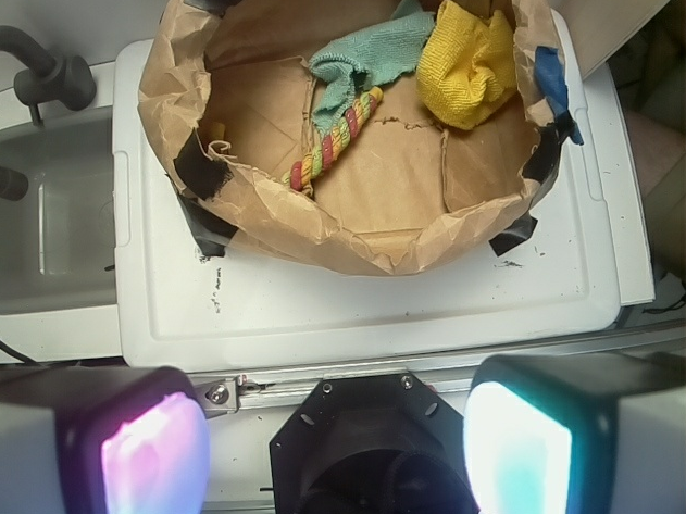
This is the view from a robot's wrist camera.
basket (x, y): (321, 230)
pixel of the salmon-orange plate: No salmon-orange plate visible
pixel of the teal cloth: (357, 57)
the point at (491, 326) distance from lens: 11.2 inches
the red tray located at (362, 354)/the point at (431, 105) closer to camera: No red tray visible
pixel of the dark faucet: (41, 72)
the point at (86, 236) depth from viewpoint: 11.9 inches
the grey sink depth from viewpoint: 12.1 inches
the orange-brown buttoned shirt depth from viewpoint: Not visible
